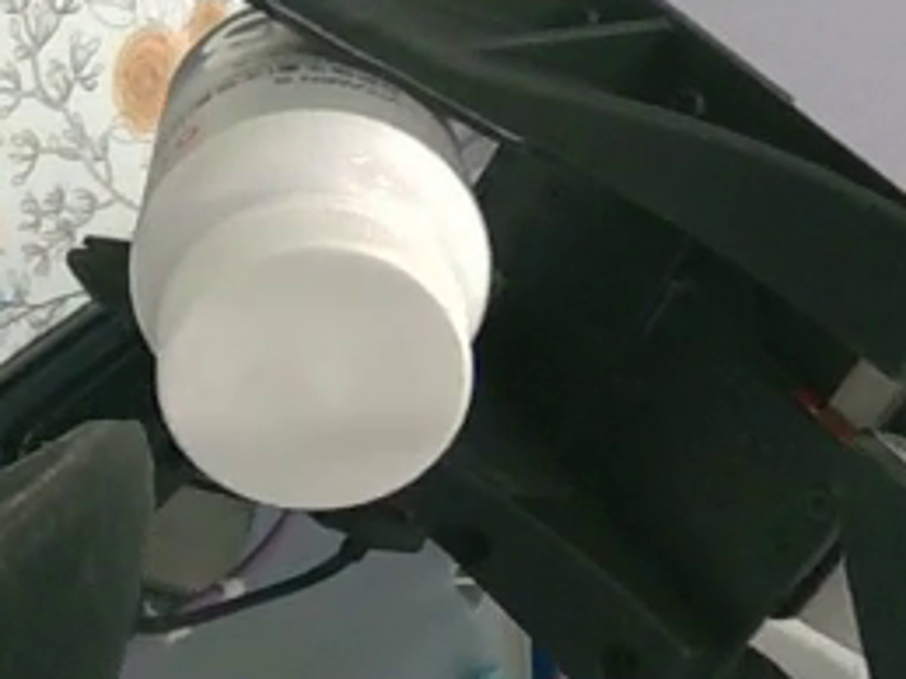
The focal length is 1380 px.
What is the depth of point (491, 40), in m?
0.217
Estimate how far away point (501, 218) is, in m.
0.265
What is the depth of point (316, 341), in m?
0.168
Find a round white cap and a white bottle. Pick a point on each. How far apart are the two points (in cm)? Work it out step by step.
Round white cap: at (309, 337), depth ≈ 16.7 cm
White bottle: at (309, 264), depth ≈ 16.3 cm
Difference in the image plane ≈ 0.9 cm
Depth difference = 16.7 - 16.3 = 0.4 cm
Total distance = √(difference in the image plane² + depth difference²) = √(0.9² + 0.4²) = 1.0 cm
